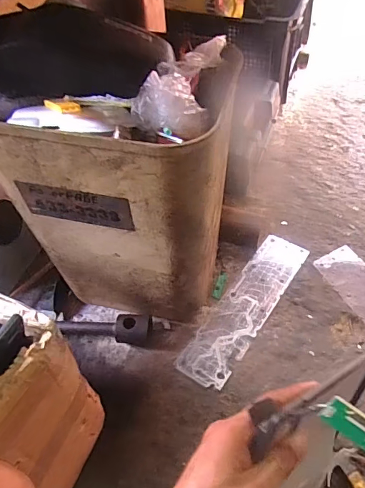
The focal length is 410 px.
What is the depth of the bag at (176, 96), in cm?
57.5
